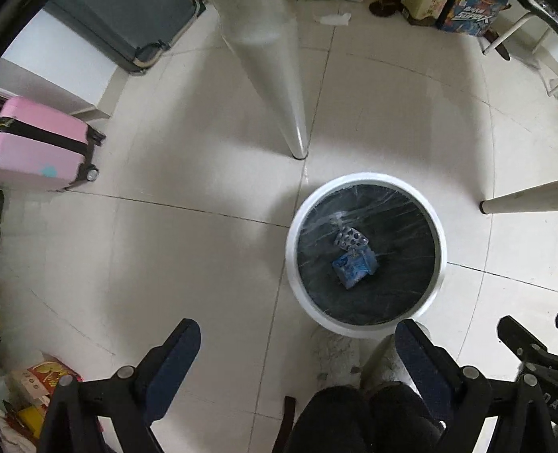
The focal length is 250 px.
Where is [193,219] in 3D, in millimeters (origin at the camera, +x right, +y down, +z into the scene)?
(-224, -22, 623)

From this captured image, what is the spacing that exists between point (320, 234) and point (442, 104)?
61.9 cm

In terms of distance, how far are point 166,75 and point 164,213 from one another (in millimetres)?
508

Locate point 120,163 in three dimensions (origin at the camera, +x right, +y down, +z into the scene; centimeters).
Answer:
(-51.2, -21.6, 66.4)

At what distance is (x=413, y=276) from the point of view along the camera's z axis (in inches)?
15.41

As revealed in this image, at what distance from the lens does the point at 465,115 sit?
0.59 m

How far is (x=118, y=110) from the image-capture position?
2.258 ft

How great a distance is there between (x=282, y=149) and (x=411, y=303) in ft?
1.55

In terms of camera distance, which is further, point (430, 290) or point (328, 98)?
point (328, 98)

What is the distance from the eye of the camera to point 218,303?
0.60 m

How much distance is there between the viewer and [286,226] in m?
0.60

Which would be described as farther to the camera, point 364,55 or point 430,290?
point 364,55

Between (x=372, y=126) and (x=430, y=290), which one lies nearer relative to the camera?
(x=430, y=290)

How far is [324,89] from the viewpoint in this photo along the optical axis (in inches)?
24.64

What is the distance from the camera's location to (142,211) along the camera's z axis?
2.100 feet

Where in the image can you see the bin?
(294, 255)

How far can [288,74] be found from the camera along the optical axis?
0.730 ft

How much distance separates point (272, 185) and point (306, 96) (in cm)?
28.1
